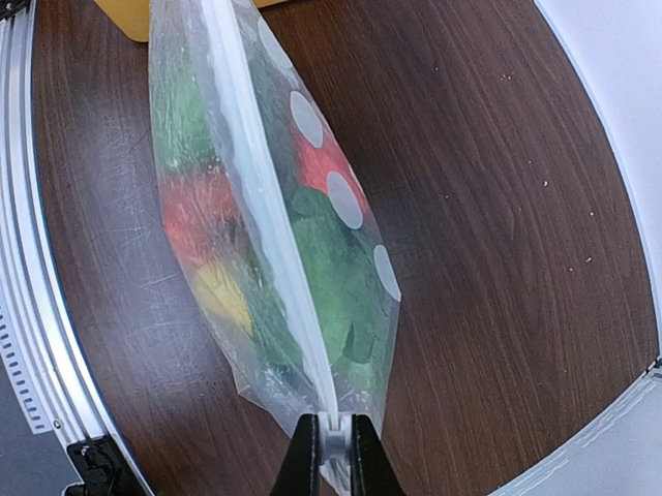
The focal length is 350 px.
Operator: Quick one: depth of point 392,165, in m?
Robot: 0.333 m
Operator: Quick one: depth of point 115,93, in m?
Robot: 0.304 m
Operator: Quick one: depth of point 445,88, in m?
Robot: 0.347 m
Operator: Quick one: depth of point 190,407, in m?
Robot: 0.295 m
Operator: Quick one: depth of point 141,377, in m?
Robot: 0.291 m
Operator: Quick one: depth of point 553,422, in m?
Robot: 0.339 m
